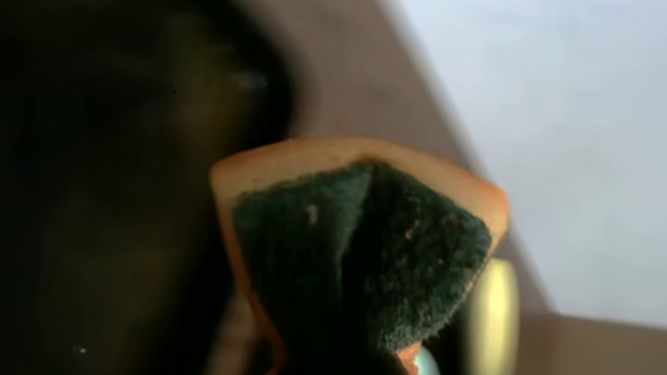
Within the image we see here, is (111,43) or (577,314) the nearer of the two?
(111,43)

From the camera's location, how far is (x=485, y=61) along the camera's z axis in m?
0.478

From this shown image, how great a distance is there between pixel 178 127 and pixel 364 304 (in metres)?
0.178

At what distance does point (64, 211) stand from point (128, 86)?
62mm

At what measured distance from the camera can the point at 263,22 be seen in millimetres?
281

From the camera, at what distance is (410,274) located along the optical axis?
78mm

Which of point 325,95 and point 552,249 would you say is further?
point 552,249

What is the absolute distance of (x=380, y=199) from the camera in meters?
0.080

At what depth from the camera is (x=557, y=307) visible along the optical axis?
1.008 meters

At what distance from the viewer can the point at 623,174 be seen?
1.897 feet

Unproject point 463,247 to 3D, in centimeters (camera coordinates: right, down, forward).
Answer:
(2.3, 1.1, 7.9)

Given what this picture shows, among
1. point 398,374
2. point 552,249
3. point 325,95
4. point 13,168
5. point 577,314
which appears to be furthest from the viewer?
point 577,314

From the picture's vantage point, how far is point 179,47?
0.227 meters

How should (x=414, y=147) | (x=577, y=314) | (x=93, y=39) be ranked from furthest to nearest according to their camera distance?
(x=577, y=314) → (x=414, y=147) → (x=93, y=39)

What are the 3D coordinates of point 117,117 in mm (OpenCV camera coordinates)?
(-95, -31, 200)

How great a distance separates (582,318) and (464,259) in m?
1.111

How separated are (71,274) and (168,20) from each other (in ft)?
0.414

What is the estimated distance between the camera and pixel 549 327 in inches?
39.05

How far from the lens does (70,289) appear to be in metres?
0.183

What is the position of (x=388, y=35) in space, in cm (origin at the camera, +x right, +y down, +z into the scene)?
(5.0, -13.9, 41.3)

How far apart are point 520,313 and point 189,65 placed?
0.735 metres

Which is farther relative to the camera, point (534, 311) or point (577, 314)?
point (577, 314)

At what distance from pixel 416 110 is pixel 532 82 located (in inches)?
5.53
